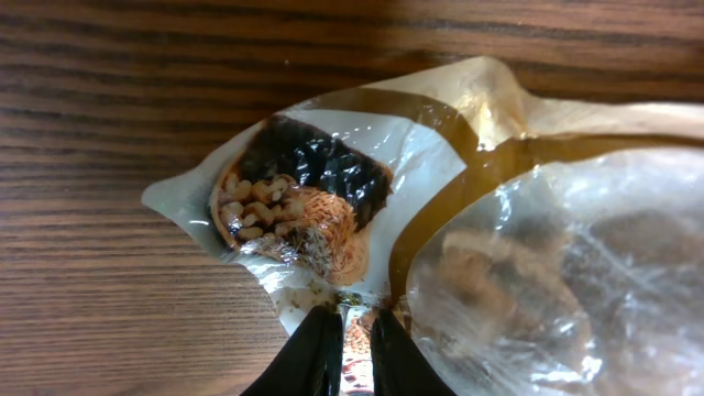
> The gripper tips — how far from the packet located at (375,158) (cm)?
Close to 4.9cm.
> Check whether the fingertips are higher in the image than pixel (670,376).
Yes.
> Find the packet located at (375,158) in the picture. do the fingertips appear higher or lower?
In the picture, the fingertips appear lower than the packet located at (375,158).
